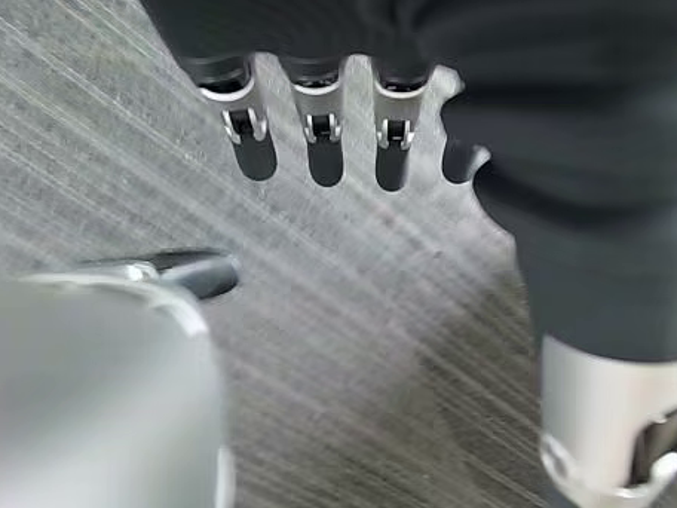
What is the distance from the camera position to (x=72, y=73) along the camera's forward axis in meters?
0.551

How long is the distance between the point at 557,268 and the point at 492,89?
2.6cm

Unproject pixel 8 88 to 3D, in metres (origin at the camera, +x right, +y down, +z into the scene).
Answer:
(-0.349, -0.176, 0.542)

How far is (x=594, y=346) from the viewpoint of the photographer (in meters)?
0.061

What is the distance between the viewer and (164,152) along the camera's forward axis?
1.902ft

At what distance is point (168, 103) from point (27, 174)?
0.558ft

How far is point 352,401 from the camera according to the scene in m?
0.675

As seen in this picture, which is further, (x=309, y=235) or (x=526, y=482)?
(x=526, y=482)

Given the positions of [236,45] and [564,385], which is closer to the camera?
[564,385]

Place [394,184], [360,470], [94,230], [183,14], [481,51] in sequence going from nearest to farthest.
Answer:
[481,51] < [183,14] < [394,184] < [94,230] < [360,470]

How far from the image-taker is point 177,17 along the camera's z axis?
0.278 ft

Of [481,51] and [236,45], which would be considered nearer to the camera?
[481,51]

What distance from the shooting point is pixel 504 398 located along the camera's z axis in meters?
0.735

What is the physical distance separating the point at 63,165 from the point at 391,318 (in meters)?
0.442

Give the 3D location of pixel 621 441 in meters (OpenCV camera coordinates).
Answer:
(0.044, 0.029, 0.066)

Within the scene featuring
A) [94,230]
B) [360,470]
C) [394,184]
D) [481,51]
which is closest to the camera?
[481,51]

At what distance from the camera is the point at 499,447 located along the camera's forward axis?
2.451 feet

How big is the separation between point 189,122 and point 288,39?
0.535m

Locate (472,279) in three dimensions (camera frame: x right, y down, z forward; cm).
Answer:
(20.7, 3.8, 69.1)

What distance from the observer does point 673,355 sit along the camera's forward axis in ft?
0.185

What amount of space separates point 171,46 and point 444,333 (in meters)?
0.648

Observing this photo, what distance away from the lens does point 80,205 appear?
0.571 metres

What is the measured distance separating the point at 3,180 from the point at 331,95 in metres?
0.542
